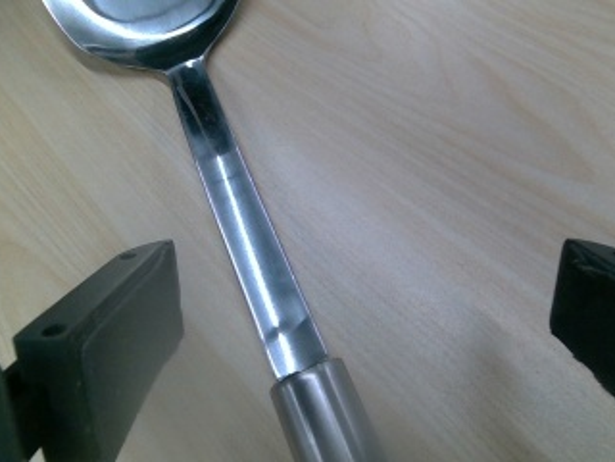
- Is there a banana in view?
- No, there is no banana in view.
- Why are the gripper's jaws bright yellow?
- They aren't yellow; they're dark grey or black.
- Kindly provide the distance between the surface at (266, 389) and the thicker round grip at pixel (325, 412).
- ~2.1 centimeters
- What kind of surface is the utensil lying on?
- It is lying on a light surface with a wood grain pattern.
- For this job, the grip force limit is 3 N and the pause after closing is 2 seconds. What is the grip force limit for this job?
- The grip force limit is 3 N.
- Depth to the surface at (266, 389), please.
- ~13.0 centimeters
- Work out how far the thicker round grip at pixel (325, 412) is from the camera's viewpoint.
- ~12.0 centimeters
